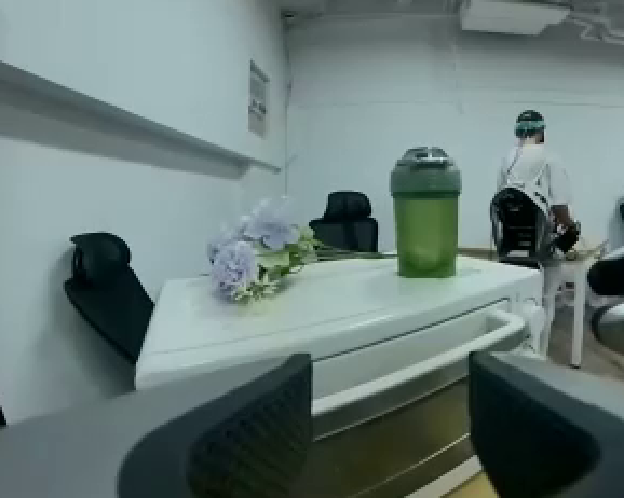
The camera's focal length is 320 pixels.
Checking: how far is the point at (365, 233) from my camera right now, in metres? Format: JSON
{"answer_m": 2.283}

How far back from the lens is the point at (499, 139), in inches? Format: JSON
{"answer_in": 107.9}

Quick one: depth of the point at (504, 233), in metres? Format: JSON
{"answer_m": 1.648}

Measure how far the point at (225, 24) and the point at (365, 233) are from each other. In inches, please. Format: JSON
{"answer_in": 66.7}

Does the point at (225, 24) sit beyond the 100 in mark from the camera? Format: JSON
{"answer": false}

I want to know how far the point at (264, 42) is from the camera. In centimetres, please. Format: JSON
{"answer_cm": 247.0}

